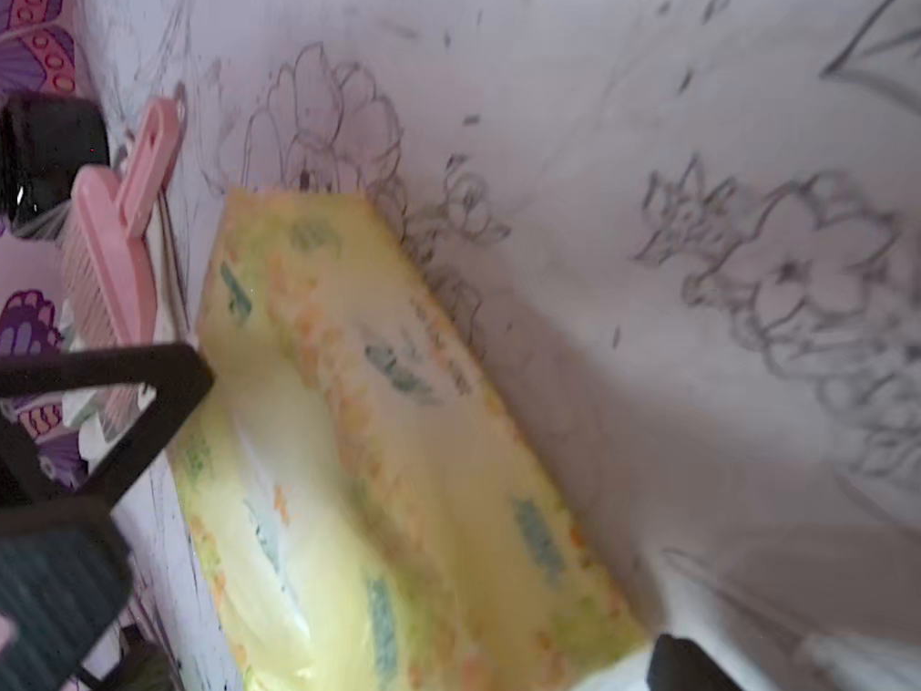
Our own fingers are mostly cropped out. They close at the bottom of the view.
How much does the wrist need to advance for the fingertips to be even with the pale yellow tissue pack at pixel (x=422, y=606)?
Something like 1.1 cm.
